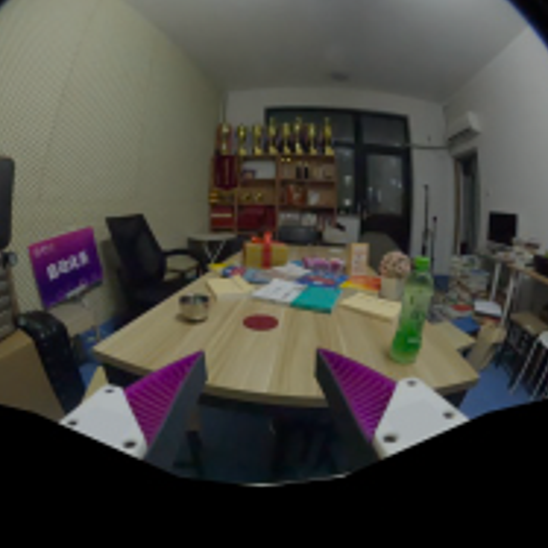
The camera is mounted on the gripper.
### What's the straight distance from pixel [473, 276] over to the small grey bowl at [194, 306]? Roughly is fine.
Roughly 2.3m.

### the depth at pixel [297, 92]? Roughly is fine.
Roughly 3.2m.

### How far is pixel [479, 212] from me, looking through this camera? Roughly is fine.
Roughly 2.6m.

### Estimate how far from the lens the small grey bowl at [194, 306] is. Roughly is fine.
Roughly 0.6m.

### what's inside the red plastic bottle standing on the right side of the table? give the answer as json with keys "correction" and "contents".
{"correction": "the bottle on the right side of the table is green, not red", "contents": "looks like a green-tinted liquid"}

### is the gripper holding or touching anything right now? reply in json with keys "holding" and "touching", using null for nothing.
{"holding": null, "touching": null}

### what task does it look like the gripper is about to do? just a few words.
unclear, maybe moving something on the table

